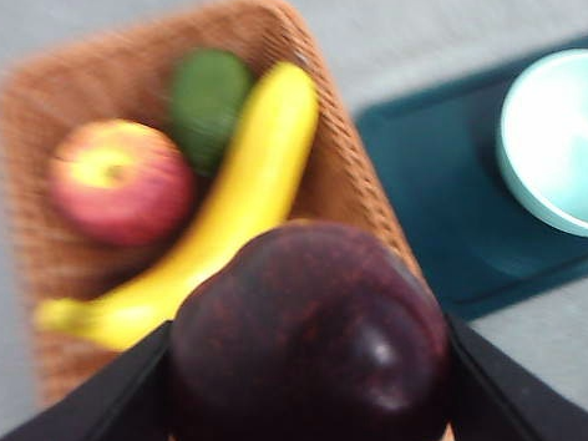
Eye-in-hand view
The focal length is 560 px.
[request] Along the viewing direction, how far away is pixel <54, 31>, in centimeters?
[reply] 42.6 cm
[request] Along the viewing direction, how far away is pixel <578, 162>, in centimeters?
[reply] 38.7 cm
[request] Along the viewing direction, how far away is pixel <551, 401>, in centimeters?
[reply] 8.5 cm
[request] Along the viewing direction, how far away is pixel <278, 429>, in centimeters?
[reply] 9.0 cm
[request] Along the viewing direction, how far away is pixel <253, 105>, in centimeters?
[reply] 33.6 cm
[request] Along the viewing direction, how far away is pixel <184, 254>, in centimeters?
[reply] 31.6 cm
